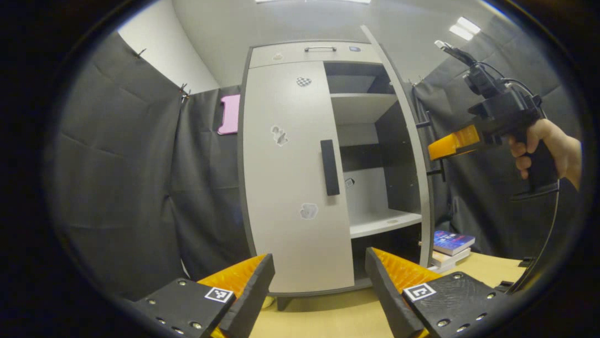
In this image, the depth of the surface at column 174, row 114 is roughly 95.8 cm.
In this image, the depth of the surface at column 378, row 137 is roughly 75.0 cm.
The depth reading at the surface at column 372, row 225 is 49.3 cm.
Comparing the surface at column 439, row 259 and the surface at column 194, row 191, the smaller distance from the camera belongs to the surface at column 439, row 259.
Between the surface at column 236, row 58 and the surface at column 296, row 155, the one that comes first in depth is the surface at column 296, row 155.
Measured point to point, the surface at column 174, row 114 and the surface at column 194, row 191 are 62.6 cm apart.
